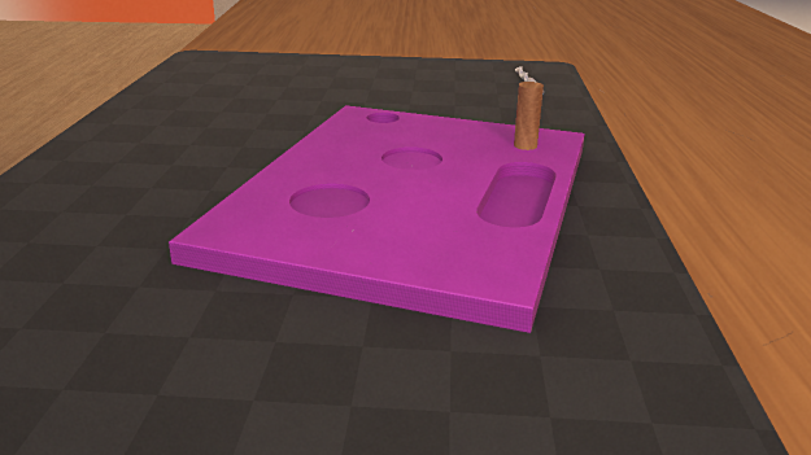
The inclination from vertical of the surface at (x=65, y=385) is 90 degrees.
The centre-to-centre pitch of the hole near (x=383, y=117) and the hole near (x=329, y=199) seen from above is 13.5 centimetres.
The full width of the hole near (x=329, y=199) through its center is 4.2 centimetres.
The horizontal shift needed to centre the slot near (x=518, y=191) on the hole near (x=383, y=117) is 14.1 centimetres.
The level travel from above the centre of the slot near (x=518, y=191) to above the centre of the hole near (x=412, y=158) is 7.3 centimetres.
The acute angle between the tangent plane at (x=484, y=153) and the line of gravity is 90 degrees.
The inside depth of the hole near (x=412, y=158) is 0.3 centimetres.
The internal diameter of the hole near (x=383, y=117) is 2.2 centimetres.
